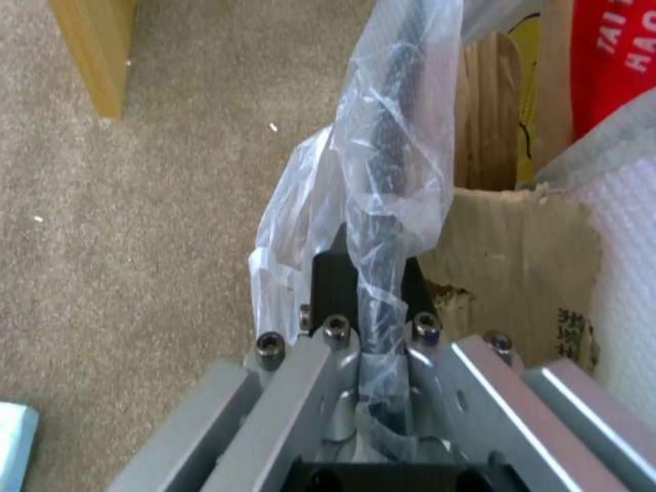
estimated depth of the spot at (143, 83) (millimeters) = 415
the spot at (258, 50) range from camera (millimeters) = 468
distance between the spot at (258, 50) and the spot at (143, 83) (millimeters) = 154
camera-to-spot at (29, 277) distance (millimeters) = 324
